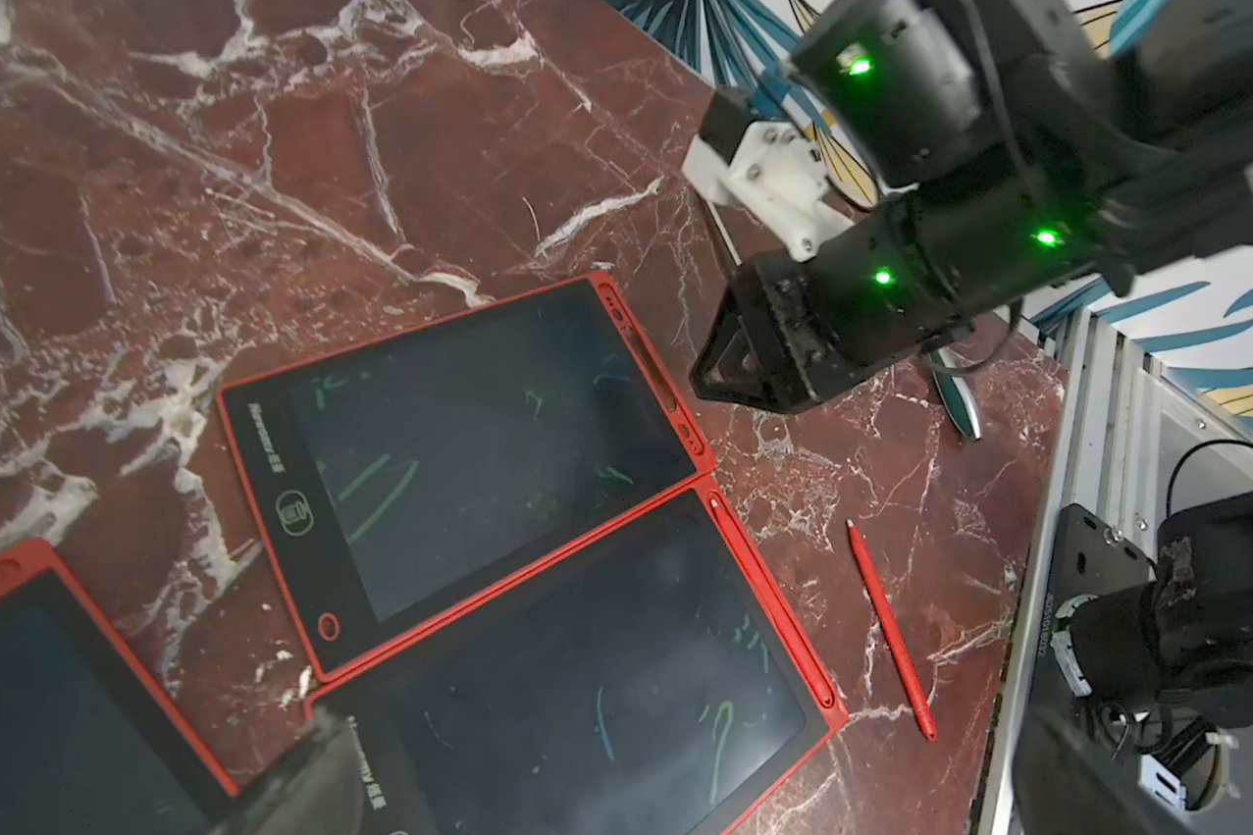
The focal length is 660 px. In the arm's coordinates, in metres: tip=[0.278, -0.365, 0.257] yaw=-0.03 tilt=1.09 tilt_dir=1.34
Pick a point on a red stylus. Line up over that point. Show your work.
Red stylus: pixel (860, 548)
Going straight down, the gripper lands at: (486, 802)
Error right in the picture: about 0.204 m
Error up in the picture: about 0.126 m
Picture right, in the arm's axes = (cos(yaw), sin(yaw)) = (cos(-0.03), sin(-0.03)) = (1.000, -0.030)
Picture up, in the arm's axes = (-sin(yaw), cos(yaw)) = (0.030, 1.000)
Move = error right * picture right + error up * picture up = 0.204 * (1.000, -0.030) + 0.126 * (0.030, 1.000) = (0.208, 0.120) m
Target = tip + move = (0.278, -0.365) + (0.208, 0.120) = (0.486, -0.245) m
Length of the move = sqrt(0.208^2 + 0.120^2) = 0.240 m
Lined up to begin with (within 0.02 m)? 0.240 >= 0.02, so no
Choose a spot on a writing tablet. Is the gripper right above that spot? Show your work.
Writing tablet: pixel (579, 732)
Going straight down, the gripper lands at: (486, 802)
Error right in the picture: about 0.038 m
Error up in the picture: about 0.026 m
Picture right, in the arm's axes = (cos(yaw), sin(yaw)) = (cos(-0.03), sin(-0.03)) = (1.000, -0.030)
Picture up, in the arm's axes = (-sin(yaw), cos(yaw)) = (0.030, 1.000)
Move = error right * picture right + error up * picture up = 0.038 * (1.000, -0.030) + 0.026 * (0.030, 1.000) = (0.039, 0.025) m
Target = tip + move = (0.278, -0.365) + (0.039, 0.025) = (0.317, -0.340) m
Length of the move = sqrt(0.039^2 + 0.025^2) = 0.046 m
Lined up (within 0.02 m)? 0.046 >= 0.02, so no
